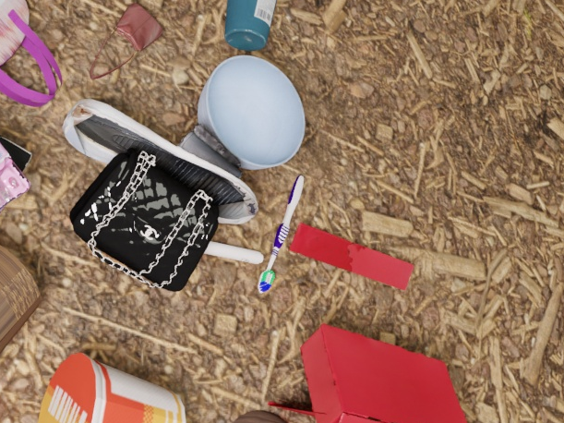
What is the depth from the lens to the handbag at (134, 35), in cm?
107.6
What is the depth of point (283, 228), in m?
1.132
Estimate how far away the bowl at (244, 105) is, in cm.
111.1
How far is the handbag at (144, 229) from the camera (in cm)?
97.1
